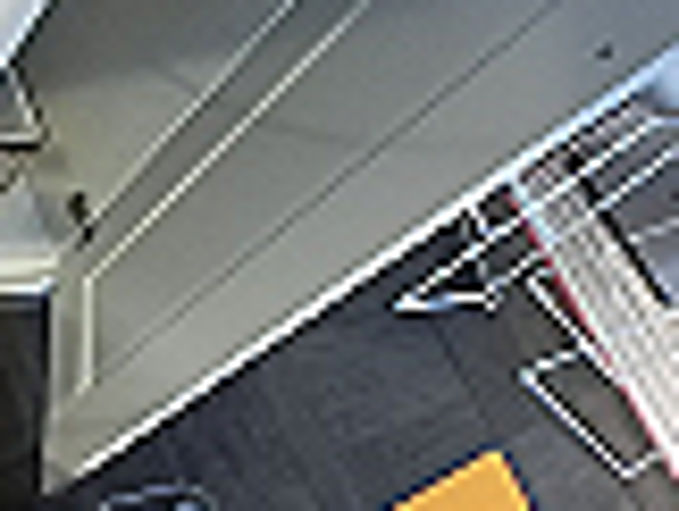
What's nearer the camera in this picture, the spot at (523, 322) or the spot at (264, 238)?

the spot at (264, 238)

Distance, the spot at (121, 46) to the spot at (113, 314)?

15.6 inches

What's the depth to the spot at (666, 4)?

22.0 inches

Could you estimate how far the spot at (590, 314) is from the camera?

111.7 inches

Work out whether the spot at (113, 314) or the spot at (490, 330) is the more distant one.

the spot at (490, 330)

